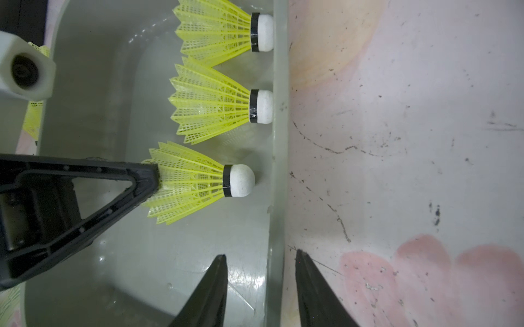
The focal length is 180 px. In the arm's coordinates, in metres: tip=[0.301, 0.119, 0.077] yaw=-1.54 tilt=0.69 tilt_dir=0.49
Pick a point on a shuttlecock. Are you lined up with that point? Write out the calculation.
Shuttlecock: pixel (197, 181)
Spot straight below the gripper: (260, 264)
Error right in the picture ≈ -0.056 m
Error up in the picture ≈ 0.042 m
Picture right, in the arm's axes = (cos(yaw), sin(yaw)) = (cos(-1.54), sin(-1.54)) = (0.031, -1.000)
Picture up, in the arm's axes = (-sin(yaw), cos(yaw)) = (1.000, 0.031)
Move = error right × picture right + error up × picture up = -0.056 × (0.031, -1.000) + 0.042 × (1.000, 0.031) = (0.040, 0.057) m
Goal = tip + move = (0.301, 0.119) + (0.040, 0.057) = (0.341, 0.176) m
Length of the move = √(0.040² + 0.057²) = 0.070 m
Lined up (within 0.02 m)? 0.070 ≥ 0.02, so no
